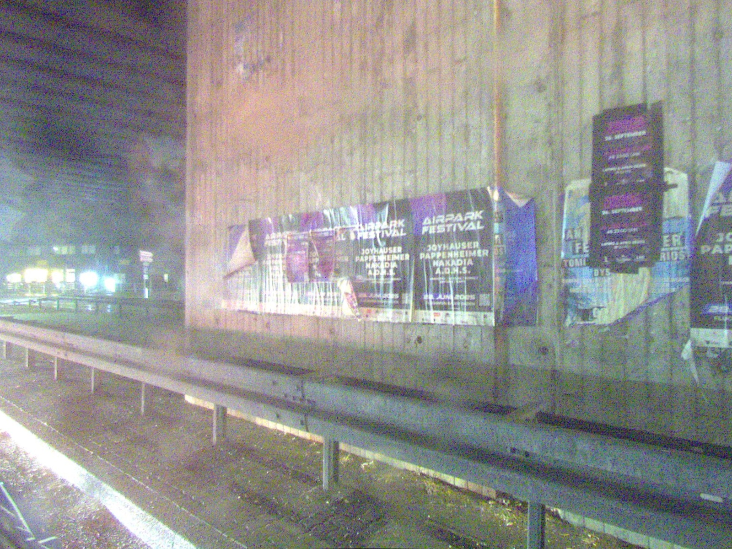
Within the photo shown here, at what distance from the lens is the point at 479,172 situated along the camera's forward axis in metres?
2.83

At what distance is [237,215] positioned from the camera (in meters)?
4.48

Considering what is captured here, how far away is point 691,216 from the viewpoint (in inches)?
84.1

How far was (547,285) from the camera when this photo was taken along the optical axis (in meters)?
2.58

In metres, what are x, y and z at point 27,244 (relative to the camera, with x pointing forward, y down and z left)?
(60.07, -3.85, 44.14)

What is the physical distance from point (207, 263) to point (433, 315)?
9.11ft

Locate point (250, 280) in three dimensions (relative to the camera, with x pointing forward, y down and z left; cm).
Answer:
(425, 5, 107)

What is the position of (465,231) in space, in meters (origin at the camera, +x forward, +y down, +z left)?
(2.85, -0.26, -0.63)

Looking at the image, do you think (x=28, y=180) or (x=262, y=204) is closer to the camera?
(x=262, y=204)

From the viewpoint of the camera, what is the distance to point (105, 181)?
16517 millimetres

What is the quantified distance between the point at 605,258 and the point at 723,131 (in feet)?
2.40

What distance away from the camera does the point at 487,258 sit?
278 cm

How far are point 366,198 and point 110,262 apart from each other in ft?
204

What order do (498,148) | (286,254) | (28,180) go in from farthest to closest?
(28,180), (286,254), (498,148)

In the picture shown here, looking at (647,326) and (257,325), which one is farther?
(257,325)

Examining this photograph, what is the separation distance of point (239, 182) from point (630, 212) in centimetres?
339

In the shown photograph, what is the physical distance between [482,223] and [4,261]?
248 feet

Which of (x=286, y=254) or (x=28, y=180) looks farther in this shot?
(x=28, y=180)

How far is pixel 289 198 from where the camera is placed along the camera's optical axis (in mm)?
3966

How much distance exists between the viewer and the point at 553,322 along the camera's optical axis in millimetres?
2556

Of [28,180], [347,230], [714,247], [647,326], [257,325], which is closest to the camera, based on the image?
[714,247]

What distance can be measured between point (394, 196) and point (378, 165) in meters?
0.29

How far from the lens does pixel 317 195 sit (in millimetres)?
3739
